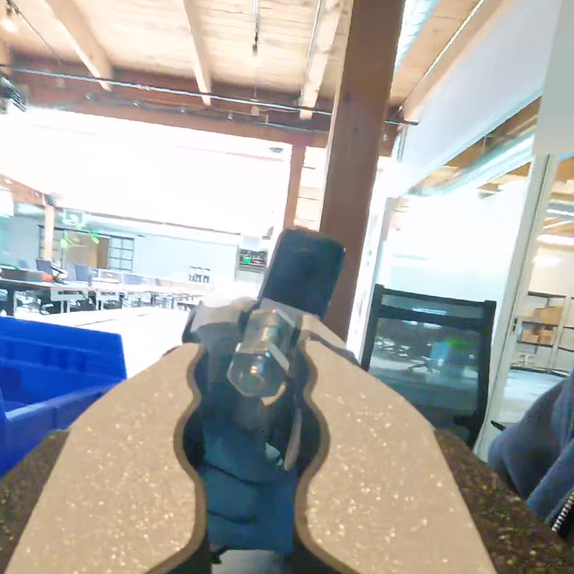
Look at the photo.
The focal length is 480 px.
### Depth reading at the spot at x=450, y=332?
173 centimeters.

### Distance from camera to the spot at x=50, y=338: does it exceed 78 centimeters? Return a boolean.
False

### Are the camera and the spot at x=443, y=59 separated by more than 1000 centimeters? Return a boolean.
False

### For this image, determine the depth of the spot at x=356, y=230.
188 centimeters.

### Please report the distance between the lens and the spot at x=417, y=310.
174 centimeters.

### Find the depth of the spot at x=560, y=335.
499 centimeters.

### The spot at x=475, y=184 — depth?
456 centimeters.

